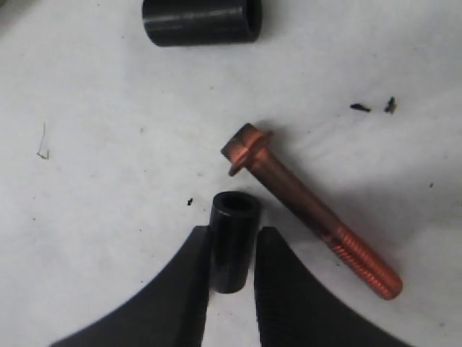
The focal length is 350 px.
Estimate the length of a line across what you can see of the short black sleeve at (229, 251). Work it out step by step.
True span ~ 3.5 cm
Edge pixels: (223, 292), (239, 192)
Span in pixels = sqrt((239 - 223)**2 + (292 - 192)**2) = 101 px
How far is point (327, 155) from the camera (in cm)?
12.0
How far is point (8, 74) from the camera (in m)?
0.17
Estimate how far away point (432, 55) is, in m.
0.10
